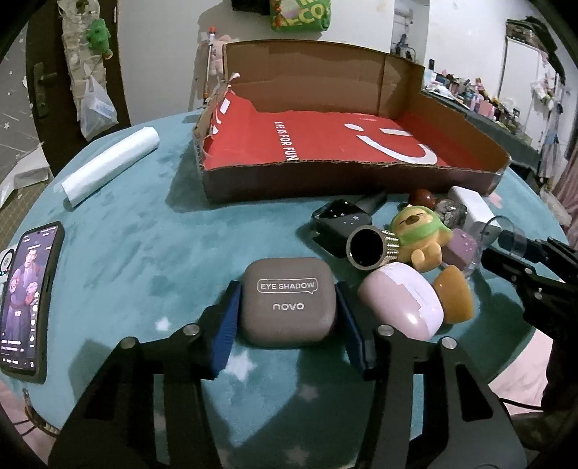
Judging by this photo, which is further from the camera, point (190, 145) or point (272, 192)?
point (190, 145)

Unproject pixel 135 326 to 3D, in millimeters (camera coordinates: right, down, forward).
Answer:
(-89, 56, 100)

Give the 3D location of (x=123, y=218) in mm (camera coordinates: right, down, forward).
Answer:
(-148, -11, 163)

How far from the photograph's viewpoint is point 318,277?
0.361ft

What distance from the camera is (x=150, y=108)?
1.11 m

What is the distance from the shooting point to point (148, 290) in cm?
11.8

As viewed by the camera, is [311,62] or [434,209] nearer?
[434,209]

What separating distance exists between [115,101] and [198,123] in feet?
4.65

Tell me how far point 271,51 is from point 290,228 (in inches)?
12.31

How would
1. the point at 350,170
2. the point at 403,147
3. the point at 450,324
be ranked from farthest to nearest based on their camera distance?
1. the point at 403,147
2. the point at 350,170
3. the point at 450,324

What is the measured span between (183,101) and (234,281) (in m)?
1.47

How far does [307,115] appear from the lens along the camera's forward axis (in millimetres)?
342

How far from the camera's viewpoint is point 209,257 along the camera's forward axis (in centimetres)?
13.9

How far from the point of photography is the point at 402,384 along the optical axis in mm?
47

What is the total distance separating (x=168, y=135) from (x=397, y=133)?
38.2 centimetres

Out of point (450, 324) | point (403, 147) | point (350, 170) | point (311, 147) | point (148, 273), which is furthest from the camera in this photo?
point (403, 147)

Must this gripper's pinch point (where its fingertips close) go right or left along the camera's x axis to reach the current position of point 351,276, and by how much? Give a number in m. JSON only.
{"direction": "right", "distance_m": 0.040}

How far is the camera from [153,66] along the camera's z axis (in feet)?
2.97

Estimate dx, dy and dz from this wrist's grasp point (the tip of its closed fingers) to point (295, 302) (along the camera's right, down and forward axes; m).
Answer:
(0.004, -0.001, -0.030)

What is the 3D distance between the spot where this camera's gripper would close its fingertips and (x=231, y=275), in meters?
0.03

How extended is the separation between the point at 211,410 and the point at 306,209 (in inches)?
5.91

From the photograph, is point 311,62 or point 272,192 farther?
point 311,62

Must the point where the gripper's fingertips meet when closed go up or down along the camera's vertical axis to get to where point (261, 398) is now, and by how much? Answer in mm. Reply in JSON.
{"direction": "down", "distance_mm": 44}

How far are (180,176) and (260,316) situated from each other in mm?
176

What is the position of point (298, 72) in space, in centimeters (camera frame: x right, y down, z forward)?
(2.0, -26.8, 30.9)

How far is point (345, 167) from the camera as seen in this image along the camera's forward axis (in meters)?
0.15

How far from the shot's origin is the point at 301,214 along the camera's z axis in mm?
170
